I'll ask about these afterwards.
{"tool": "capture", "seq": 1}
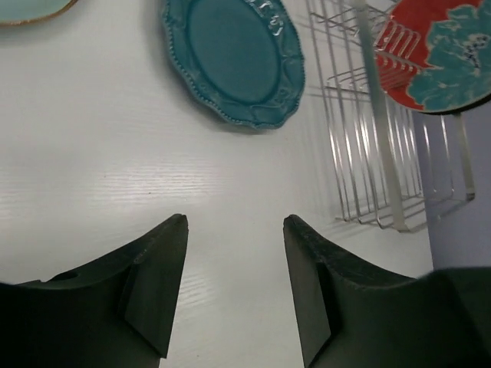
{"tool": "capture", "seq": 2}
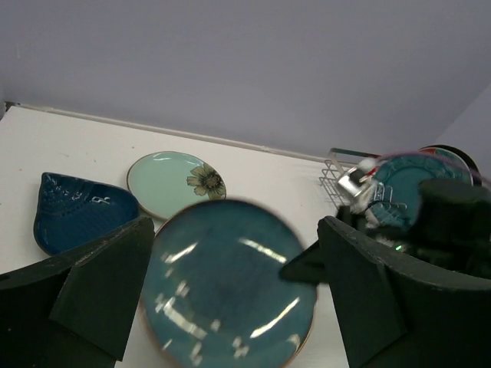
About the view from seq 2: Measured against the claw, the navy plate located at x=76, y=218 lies left.
